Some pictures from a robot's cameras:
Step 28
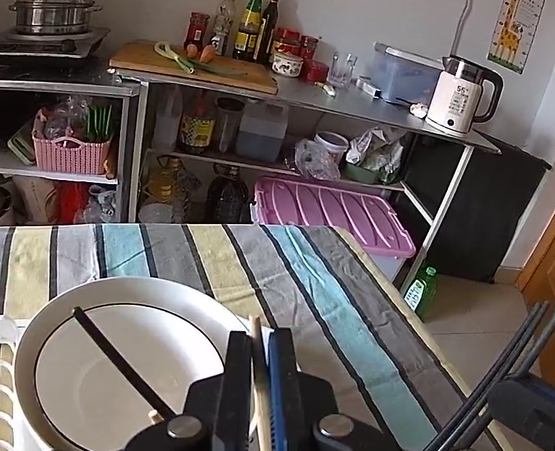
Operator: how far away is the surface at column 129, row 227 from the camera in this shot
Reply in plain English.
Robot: 1.5 feet, roughly.
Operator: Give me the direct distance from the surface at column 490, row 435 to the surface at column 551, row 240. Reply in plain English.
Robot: It's about 6.1 feet.
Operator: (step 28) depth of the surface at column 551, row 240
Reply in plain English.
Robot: 5.9 feet.
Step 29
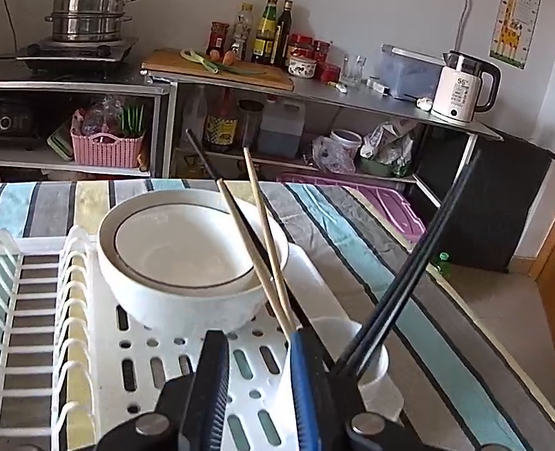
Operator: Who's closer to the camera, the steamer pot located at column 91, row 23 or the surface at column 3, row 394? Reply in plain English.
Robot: The surface at column 3, row 394 is in front.
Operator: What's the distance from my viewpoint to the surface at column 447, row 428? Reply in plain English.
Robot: Depth: 1.0 feet.
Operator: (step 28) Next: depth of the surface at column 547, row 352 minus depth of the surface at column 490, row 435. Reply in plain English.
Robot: It's 3.8 feet deeper.
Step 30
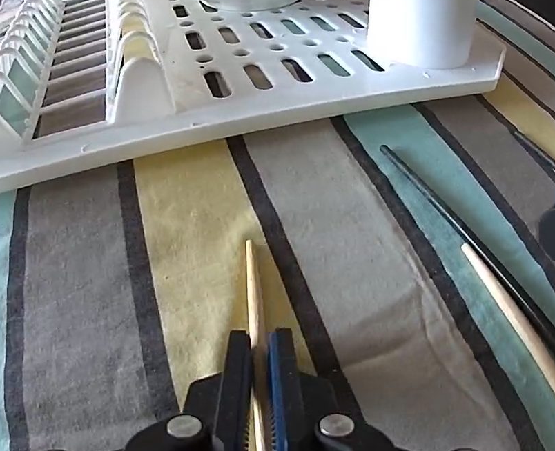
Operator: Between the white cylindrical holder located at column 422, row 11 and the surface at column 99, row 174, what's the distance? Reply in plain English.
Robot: Just about 0.6 feet.
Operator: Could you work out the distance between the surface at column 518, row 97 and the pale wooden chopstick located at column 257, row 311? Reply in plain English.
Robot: 0.7 feet or so.
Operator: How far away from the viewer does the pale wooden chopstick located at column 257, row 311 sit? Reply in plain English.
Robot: I'd estimate 0.4 feet.
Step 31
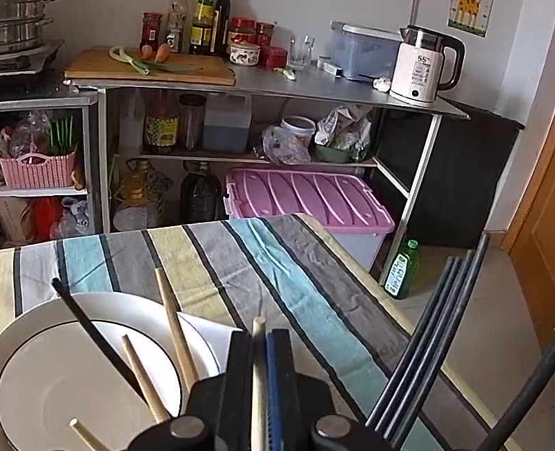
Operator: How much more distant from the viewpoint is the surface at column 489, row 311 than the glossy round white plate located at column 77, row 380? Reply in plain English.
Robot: The surface at column 489, row 311 is 4.4 feet farther back.
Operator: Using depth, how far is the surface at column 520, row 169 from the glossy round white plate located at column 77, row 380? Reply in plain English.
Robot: I get 6.8 feet.
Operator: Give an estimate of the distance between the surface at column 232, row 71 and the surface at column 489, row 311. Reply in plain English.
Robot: My estimate is 4.4 feet.
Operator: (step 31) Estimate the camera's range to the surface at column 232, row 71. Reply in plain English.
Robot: Roughly 4.0 feet from the viewpoint.
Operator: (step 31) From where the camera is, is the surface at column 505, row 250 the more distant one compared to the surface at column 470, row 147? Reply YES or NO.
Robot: YES
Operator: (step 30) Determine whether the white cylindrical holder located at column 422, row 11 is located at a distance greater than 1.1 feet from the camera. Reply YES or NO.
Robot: NO
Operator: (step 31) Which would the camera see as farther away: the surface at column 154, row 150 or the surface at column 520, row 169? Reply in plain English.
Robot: The surface at column 520, row 169 is the farther one.
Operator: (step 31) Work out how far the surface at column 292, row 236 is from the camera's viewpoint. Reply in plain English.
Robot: The depth is 1.8 feet.
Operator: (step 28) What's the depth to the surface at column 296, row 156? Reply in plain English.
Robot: About 4.9 feet from the camera.
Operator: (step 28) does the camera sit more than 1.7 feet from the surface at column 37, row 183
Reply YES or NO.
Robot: YES
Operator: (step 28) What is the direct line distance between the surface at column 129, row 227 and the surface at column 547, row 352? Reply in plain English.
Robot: Approximately 5.8 feet.
